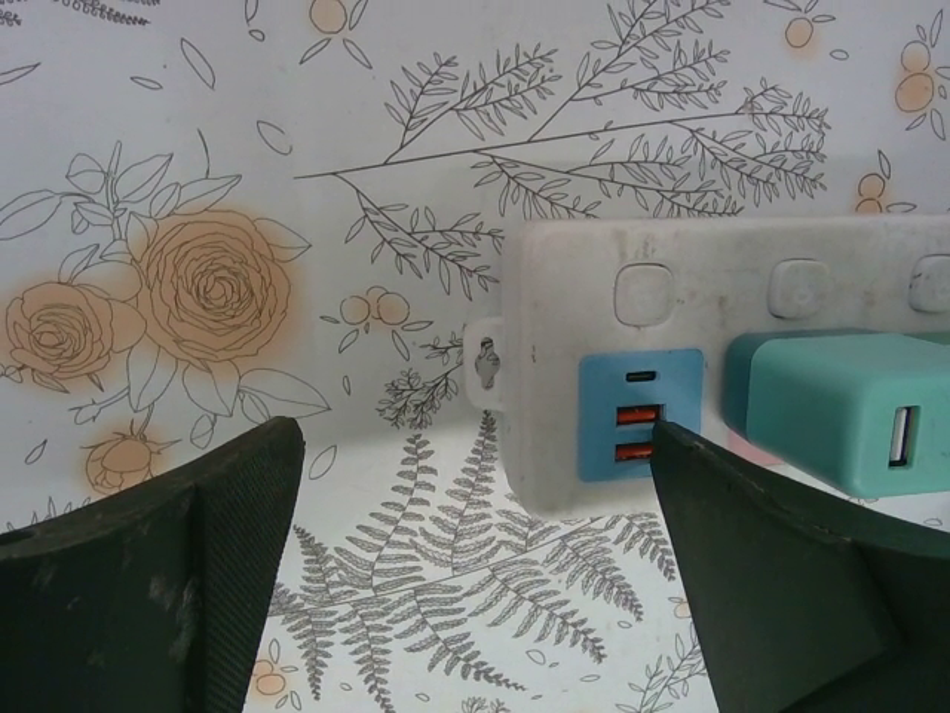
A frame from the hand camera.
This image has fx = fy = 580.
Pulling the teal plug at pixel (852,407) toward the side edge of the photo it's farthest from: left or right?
left
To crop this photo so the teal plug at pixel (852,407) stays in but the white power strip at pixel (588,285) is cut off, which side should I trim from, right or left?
left
